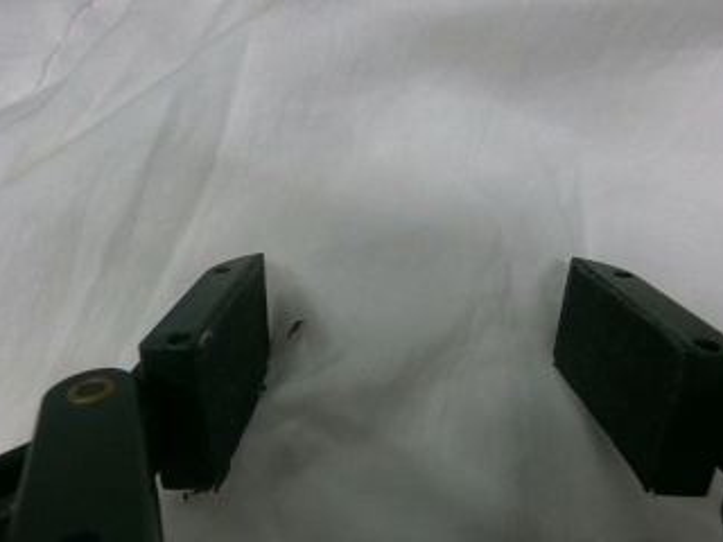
Between point (292, 502) and point (473, 123), which is nearer the lens? -> point (292, 502)
Between point (407, 283) and point (75, 172), which is nearer the lens? -> point (407, 283)
Between point (109, 448) and point (489, 118), which is nearer the lens? -> point (109, 448)
What's the as-the-crow-flies distance from point (123, 159) to point (109, 448) in meters? Number only. -> 0.132
